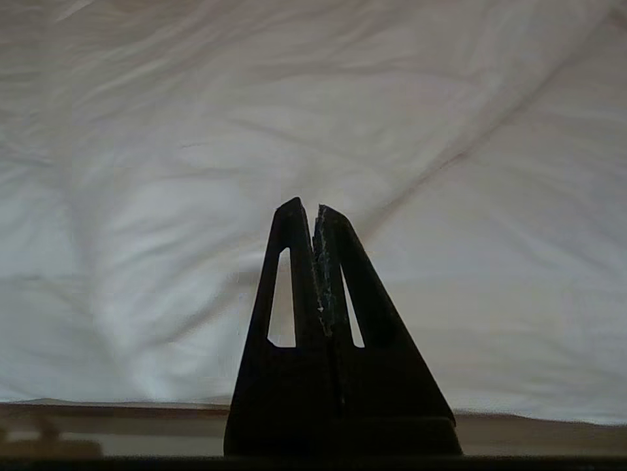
What's the camera depth reading for the surface at (194, 378)? Measure in m.
Answer: around 0.238 m
Work out how far the surface at (505, 238) is from the camera's viewpoint. Measure in m.
Answer: around 0.439 m
Find the distance between the surface at (258, 258) and the camera. Measure in m.
Answer: around 0.256 m
Report the depth value at the surface at (192, 211). Measure in m.
Answer: around 0.256 m
Quick one: the surface at (225, 280) or the surface at (2, 276), which is farther out from the camera?
Answer: the surface at (2, 276)
What's the camera's distance to the surface at (161, 348)? Measure in m.
Answer: around 0.233 m
Estimate the distance that separates the surface at (258, 258) and the surface at (194, 378). Measure in m.
Answer: around 0.079 m
How far is the surface at (225, 280) away from the surface at (2, 276)? Measure in m.
Answer: around 0.320 m
